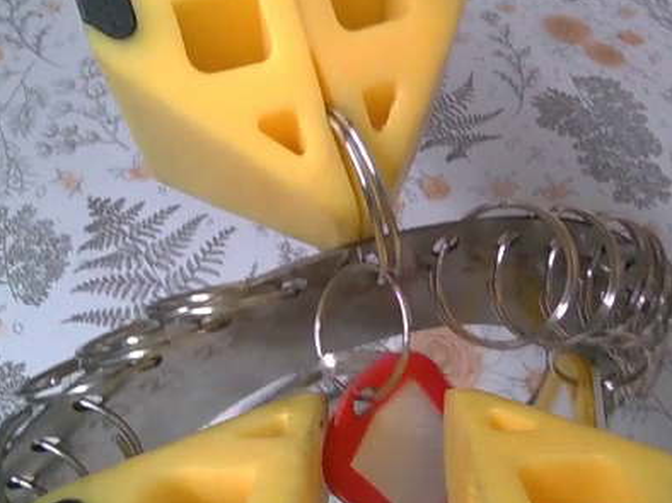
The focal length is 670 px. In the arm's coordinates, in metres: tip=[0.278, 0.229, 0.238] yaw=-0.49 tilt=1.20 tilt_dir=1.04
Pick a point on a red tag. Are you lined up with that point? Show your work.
Red tag: at (393, 476)
Where the gripper would land, going straight down: (388, 423)
Gap right in the picture: about 0.002 m
Gap up in the picture: about -0.006 m
Picture right, in the arm's axes = (cos(yaw), sin(yaw)) = (cos(-0.49), sin(-0.49)) = (0.882, -0.471)
Picture up, in the arm's axes = (-sin(yaw), cos(yaw)) = (0.471, 0.882)
Move = gap right * picture right + gap up * picture up = 0.002 * (0.882, -0.471) + (-0.006) * (0.471, 0.882) = (-0.001, -0.006) m
Target = tip + move = (0.278, 0.229) + (-0.001, -0.006) = (0.277, 0.223) m
Length of the move = sqrt((-0.001)^2 + (-0.006)^2) = 0.006 m
Lined up (within 0.02 m)? 0.006 < 0.02, so yes
